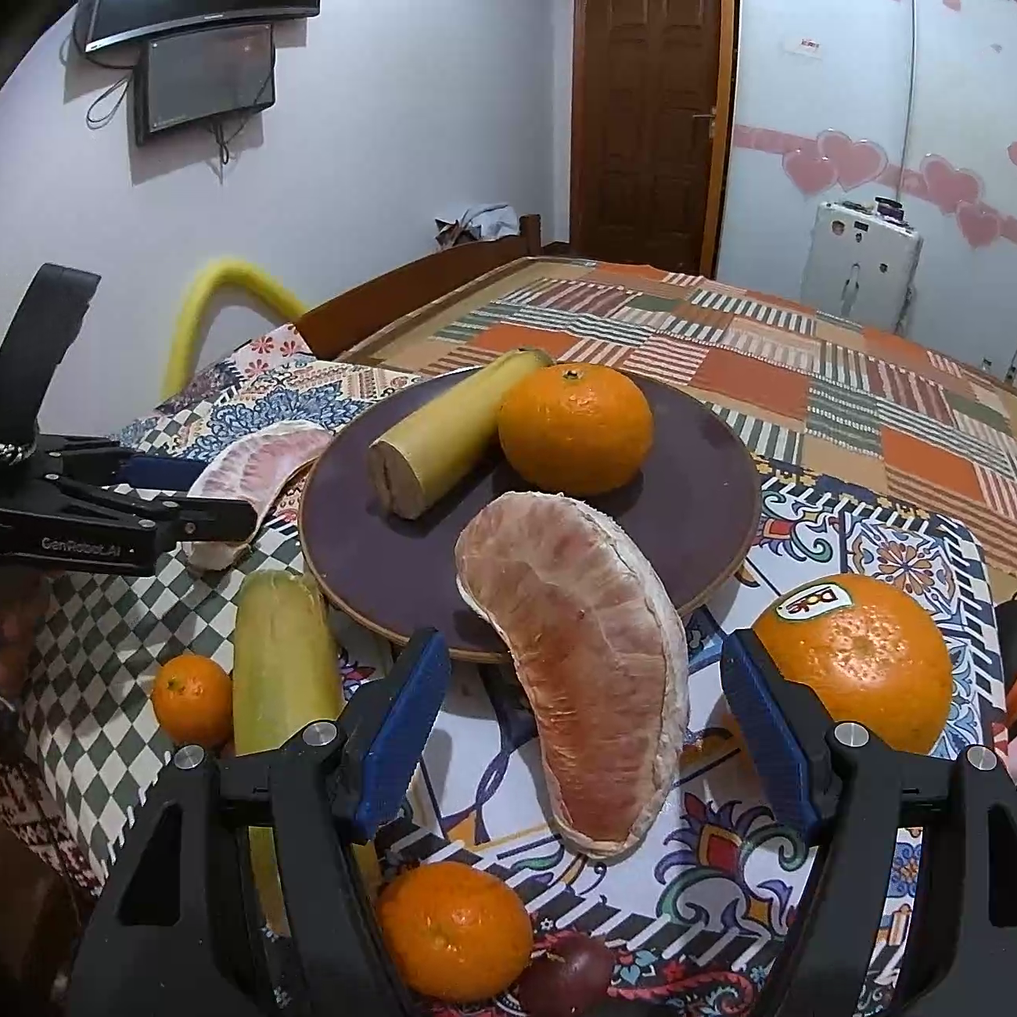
Want the dark round plate at column 689, row 510 farther from the image centre? Push it from which side, right or left?
Answer:
left
Which direction, right or left, would a camera pan that heads away from the orange at column 859, row 641?
Answer:
left
If you stood behind the lens, would the orange at column 859, row 641 be on your right compared to the peeled pomelo segment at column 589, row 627?
Answer:
yes
